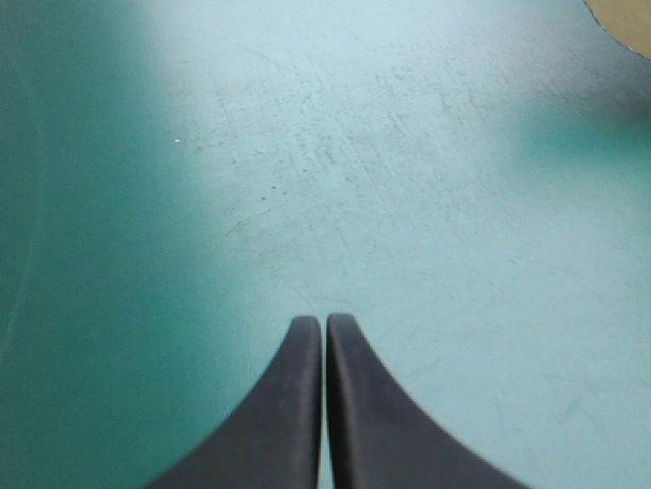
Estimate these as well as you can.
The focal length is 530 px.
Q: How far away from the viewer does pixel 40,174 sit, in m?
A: 0.413 meters
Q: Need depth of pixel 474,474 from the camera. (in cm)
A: 6.3 centimeters
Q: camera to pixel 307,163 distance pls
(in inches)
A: 16.3 inches
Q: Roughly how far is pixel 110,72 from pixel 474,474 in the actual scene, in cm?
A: 51.8 centimeters
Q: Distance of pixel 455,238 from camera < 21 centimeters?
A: Nope
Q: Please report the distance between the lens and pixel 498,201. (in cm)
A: 38.5 centimeters
